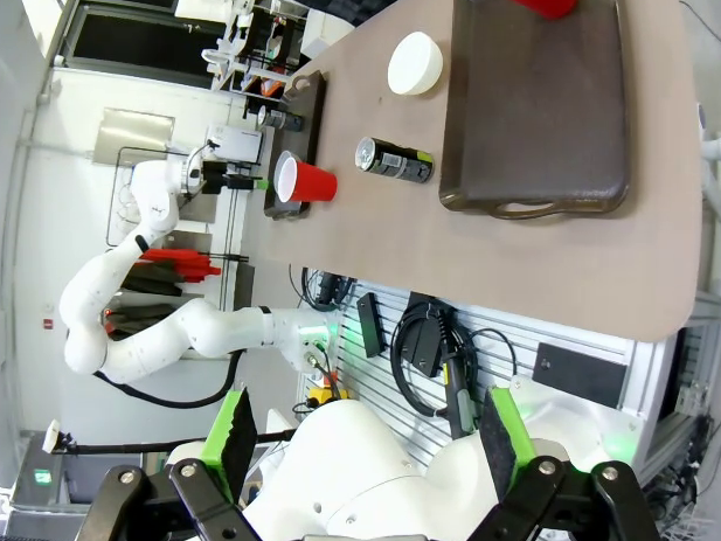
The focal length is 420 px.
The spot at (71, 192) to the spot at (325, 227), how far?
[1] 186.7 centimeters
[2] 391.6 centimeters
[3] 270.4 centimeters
[2] 391.6 centimeters

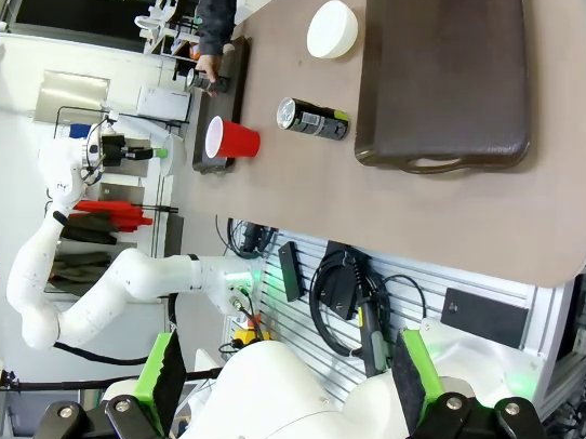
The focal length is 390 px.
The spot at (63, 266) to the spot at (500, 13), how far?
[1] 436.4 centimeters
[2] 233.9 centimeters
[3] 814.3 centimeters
[1] 436.4 centimeters

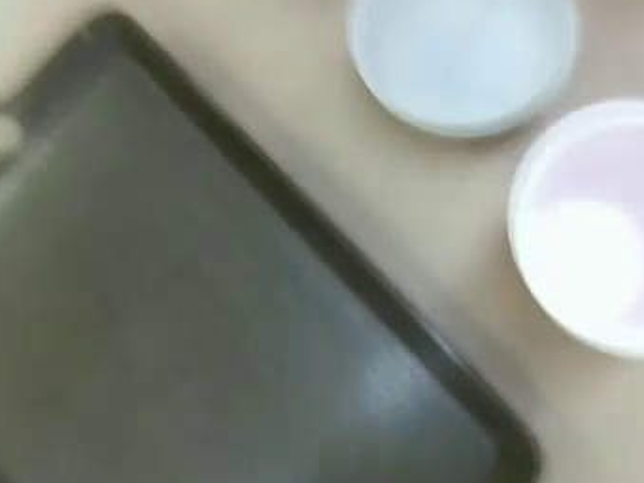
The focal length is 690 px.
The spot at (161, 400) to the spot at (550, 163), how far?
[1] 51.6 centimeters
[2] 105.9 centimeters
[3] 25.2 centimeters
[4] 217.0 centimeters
[3] 25.2 centimeters

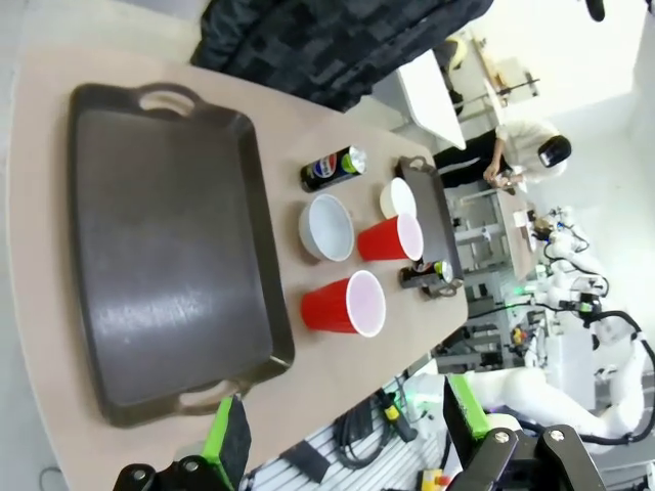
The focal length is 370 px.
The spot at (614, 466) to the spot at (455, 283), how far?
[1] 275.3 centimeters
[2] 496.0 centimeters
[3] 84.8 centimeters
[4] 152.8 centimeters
[1] 275.3 centimeters

